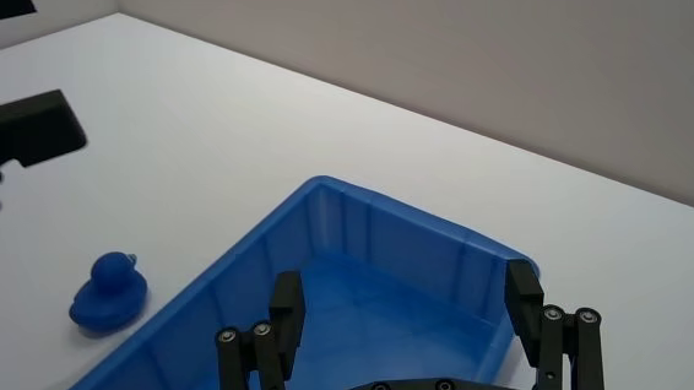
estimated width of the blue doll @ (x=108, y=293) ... 4 cm
